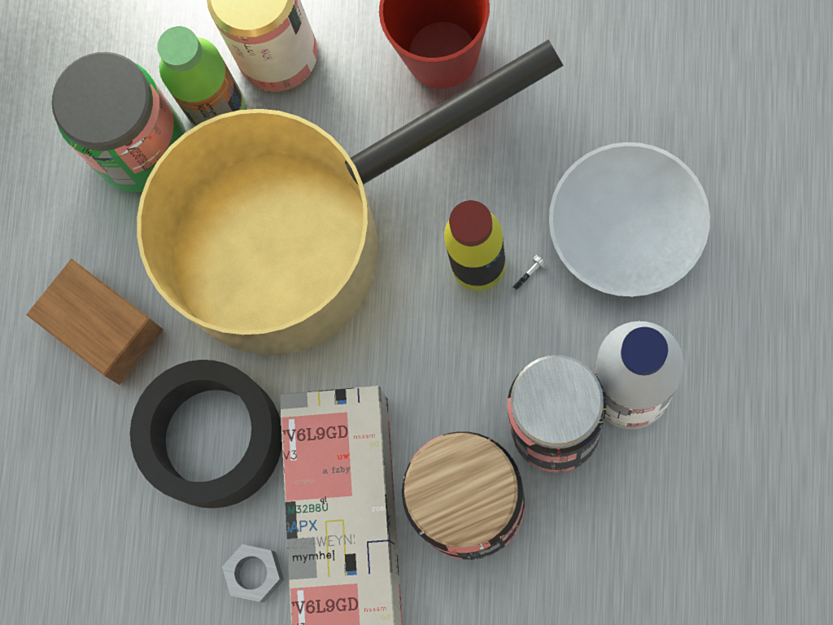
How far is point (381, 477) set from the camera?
109.7 centimetres

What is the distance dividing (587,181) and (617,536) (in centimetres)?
27.1

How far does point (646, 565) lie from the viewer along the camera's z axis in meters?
1.132

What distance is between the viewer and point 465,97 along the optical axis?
3.613ft

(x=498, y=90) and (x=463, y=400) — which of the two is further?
(x=463, y=400)

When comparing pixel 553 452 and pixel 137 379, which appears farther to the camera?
pixel 137 379

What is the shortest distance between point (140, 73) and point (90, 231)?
159 mm

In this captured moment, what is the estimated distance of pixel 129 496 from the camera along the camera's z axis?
1175 mm

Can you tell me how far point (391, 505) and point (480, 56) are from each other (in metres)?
0.367

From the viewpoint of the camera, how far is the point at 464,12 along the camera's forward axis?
3.948 feet

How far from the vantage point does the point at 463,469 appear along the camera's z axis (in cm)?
104.2

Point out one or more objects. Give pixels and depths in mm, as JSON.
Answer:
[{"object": "cup", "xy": [436, 37], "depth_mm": 1228}]

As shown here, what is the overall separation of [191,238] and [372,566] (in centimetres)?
30.7

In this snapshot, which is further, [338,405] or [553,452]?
[338,405]

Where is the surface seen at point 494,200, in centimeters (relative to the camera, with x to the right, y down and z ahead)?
(6.1, -8.8, 120.0)

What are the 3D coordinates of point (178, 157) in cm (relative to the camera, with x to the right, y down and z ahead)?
(-17.8, -11.6, 114.8)

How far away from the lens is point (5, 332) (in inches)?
47.67

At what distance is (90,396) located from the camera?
119.4cm
